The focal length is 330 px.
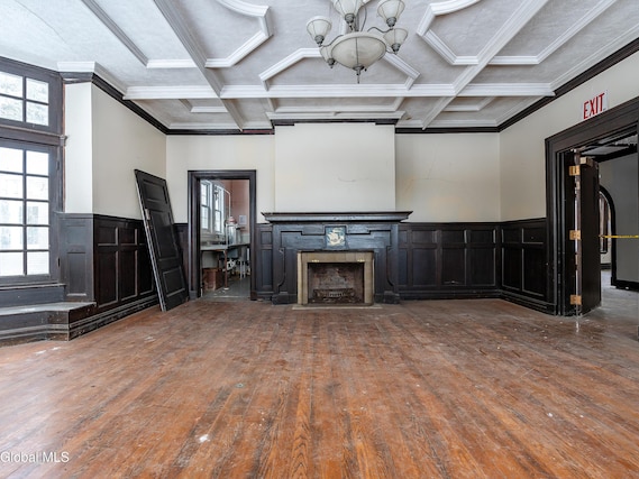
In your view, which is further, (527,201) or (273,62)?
(527,201)

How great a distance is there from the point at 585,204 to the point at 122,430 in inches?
223

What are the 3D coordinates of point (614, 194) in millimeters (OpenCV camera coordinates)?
(6256, -954, 7183)

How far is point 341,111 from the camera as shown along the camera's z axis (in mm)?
5197

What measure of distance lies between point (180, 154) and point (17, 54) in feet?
8.27

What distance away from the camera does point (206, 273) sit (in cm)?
661

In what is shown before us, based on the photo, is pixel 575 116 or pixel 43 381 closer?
pixel 43 381

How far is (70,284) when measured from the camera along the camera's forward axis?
12.4ft

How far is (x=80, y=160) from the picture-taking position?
3.79 meters

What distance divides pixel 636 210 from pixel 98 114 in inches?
373

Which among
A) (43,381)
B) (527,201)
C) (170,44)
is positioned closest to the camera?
(43,381)

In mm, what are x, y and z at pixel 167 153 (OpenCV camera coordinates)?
(-2649, -1509, 5782)

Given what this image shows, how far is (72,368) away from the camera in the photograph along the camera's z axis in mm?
2598

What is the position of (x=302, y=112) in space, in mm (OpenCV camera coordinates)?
(-270, -2002, 5262)

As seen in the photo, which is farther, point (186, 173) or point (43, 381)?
point (186, 173)

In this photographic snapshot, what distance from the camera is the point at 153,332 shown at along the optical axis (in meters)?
3.65

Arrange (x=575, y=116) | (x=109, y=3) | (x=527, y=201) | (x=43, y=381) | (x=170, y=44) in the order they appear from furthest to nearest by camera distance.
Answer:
1. (x=527, y=201)
2. (x=575, y=116)
3. (x=170, y=44)
4. (x=109, y=3)
5. (x=43, y=381)

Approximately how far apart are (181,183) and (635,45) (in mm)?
6114

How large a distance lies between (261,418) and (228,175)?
4.67 meters

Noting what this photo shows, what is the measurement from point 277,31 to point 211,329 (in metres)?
3.23

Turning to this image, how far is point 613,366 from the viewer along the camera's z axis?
2.66m

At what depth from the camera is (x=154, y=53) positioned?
357cm

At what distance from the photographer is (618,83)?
11.8 ft
